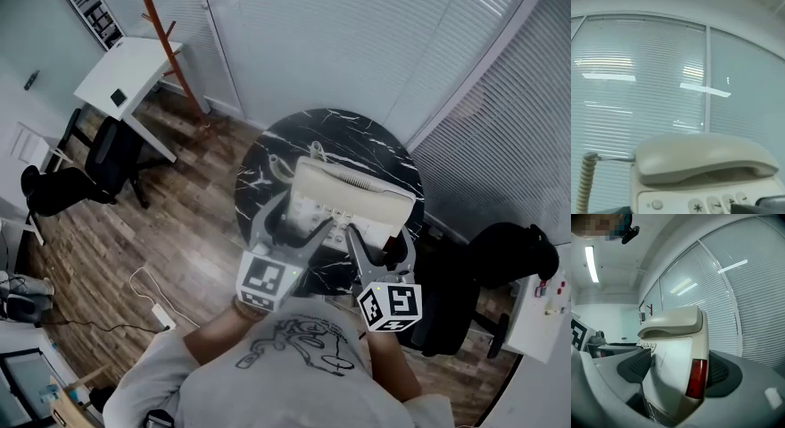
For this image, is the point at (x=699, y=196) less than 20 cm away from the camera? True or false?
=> true
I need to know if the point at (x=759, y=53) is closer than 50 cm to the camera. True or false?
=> false
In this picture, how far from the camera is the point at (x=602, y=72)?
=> 83.0 cm
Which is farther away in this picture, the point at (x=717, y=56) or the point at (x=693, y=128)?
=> the point at (x=717, y=56)
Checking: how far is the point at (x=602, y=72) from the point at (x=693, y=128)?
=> 71.2 cm
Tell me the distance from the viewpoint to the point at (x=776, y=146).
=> 86.3 cm
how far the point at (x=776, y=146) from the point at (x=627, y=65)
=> 125.4 cm
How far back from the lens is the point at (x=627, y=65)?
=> 88.1 cm
